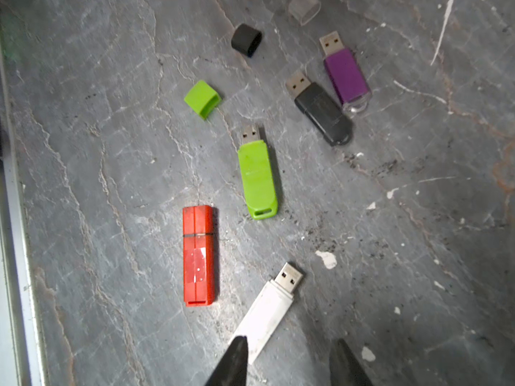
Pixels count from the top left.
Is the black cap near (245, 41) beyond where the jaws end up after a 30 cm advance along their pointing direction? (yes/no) No
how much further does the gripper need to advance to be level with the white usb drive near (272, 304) 3.9 cm
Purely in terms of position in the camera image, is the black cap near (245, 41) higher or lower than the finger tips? Higher
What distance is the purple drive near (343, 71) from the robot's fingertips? 14.4 cm
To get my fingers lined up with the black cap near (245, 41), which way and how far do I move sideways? Left 3.2 cm
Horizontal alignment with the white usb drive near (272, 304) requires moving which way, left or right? Left
